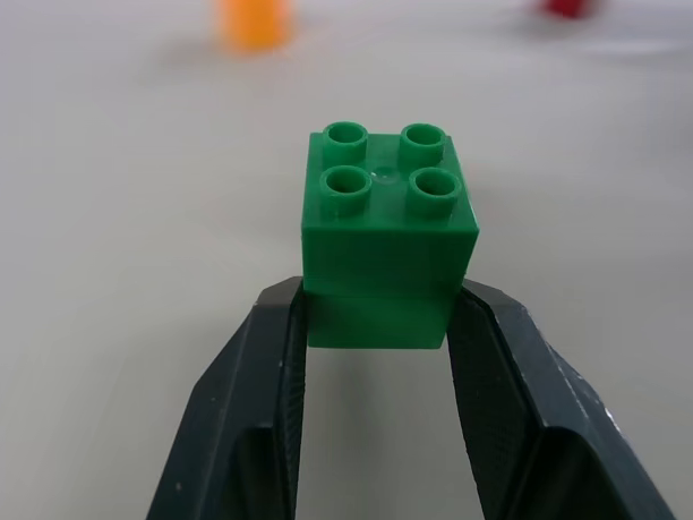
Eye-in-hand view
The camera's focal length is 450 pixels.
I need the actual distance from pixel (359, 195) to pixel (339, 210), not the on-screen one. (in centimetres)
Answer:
Around 0.5 centimetres.
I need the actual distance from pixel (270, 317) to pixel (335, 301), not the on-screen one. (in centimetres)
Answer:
Around 1.9 centimetres.
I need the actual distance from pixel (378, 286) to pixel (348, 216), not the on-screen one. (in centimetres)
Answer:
Around 1.6 centimetres.
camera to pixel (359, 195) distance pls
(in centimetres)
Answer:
About 8.0 centimetres.
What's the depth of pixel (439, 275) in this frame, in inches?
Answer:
The camera is 3.4 inches from pixel (439, 275).
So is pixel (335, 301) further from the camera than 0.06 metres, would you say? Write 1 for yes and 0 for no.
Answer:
1
